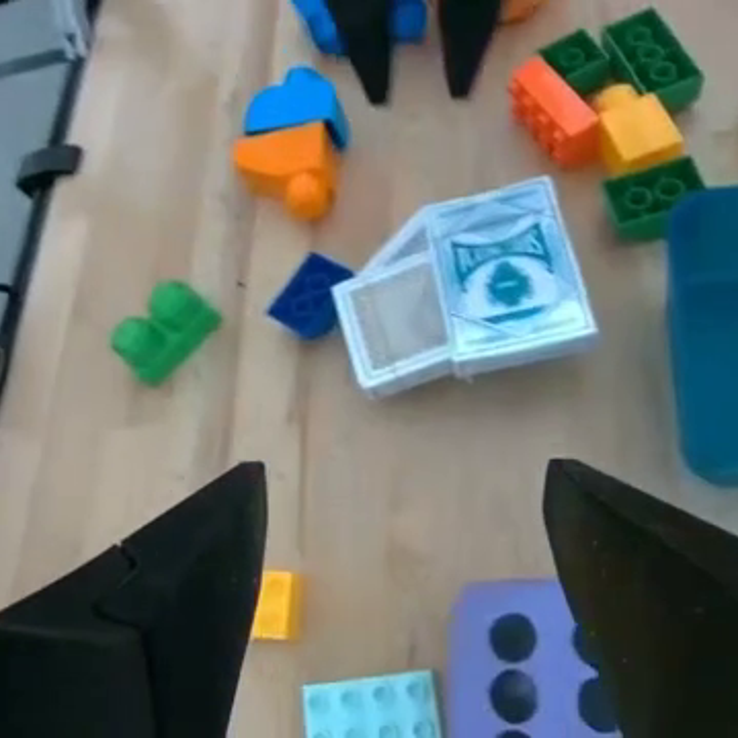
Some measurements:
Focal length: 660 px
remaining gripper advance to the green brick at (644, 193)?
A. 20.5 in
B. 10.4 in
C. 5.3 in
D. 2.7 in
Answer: B.
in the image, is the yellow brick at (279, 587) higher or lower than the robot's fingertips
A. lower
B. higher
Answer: A.
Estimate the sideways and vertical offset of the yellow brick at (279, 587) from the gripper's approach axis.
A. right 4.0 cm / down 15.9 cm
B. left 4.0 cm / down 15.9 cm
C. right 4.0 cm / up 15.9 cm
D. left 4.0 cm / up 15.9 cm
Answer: B.
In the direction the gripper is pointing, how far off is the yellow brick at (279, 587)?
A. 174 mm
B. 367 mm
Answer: A.
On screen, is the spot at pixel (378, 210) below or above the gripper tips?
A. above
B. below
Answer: A.
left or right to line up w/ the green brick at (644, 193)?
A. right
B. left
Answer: A.
